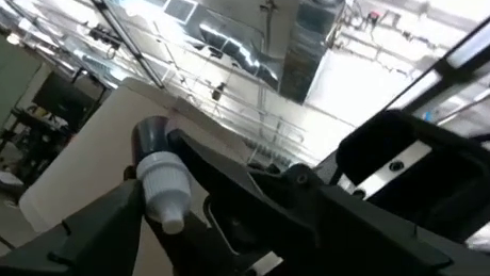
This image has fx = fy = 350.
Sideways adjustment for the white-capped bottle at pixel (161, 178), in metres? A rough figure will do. 0.02 metres to the left to line up with the white-capped bottle at pixel (161, 178).
